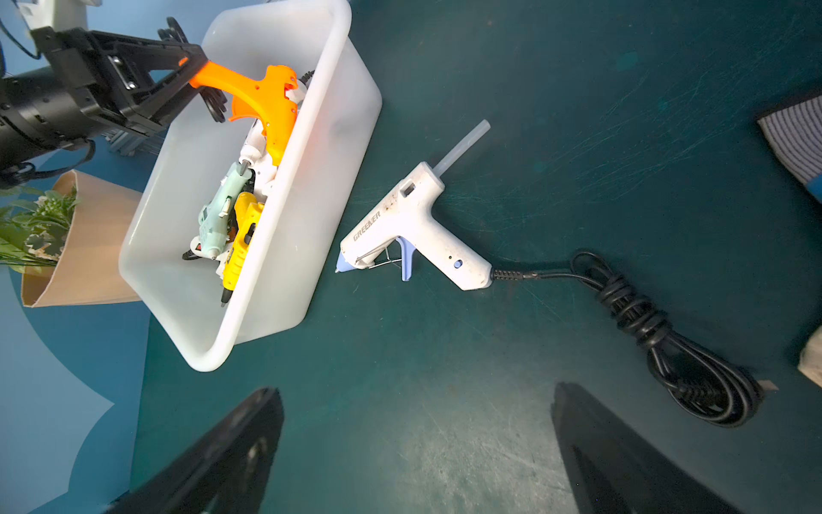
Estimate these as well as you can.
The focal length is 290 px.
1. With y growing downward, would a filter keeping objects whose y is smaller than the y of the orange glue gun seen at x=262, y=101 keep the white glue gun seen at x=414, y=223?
no
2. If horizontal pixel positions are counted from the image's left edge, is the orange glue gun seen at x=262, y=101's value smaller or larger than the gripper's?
smaller
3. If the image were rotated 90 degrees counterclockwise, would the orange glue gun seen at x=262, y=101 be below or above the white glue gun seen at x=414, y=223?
below
